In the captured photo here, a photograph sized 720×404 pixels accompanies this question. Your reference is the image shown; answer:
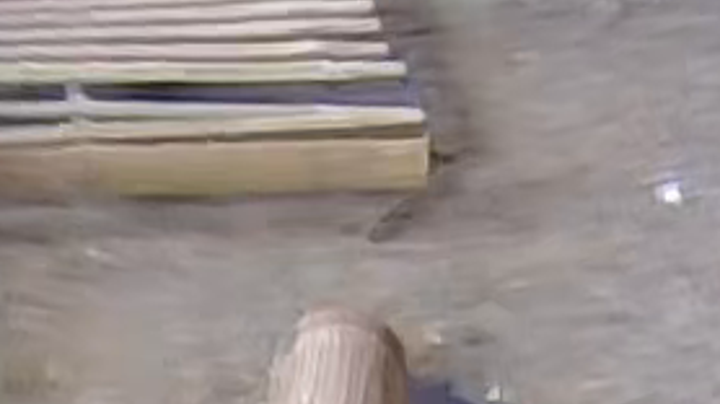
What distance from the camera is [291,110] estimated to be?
1.26m

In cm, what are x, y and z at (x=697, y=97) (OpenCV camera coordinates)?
(32.9, -10.2, 151.1)

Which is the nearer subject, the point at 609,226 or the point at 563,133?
the point at 609,226

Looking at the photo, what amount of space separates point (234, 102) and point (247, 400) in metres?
0.38

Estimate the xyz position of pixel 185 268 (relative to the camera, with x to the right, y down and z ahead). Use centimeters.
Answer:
(-12.9, 4.9, 115.3)

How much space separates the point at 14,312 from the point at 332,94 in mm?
367

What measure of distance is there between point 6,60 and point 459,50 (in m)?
0.50

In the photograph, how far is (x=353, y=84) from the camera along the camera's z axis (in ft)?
4.45

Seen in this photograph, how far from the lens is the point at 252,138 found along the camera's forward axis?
1240mm

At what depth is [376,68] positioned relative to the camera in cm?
141.1

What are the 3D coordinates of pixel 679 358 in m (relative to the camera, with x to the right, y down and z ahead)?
(0.216, 0.106, 1.042)

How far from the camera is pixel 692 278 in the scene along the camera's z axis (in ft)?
3.77

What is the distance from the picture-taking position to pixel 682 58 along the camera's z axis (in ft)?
5.31

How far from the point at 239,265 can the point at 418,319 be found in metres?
0.16

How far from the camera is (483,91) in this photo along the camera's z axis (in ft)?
5.06

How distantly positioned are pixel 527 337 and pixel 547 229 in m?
0.21

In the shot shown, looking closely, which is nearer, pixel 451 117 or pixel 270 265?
pixel 270 265

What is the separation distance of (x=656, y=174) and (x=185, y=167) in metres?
0.41

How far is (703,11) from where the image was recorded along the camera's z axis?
5.855 feet

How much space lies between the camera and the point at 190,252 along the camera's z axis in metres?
1.18
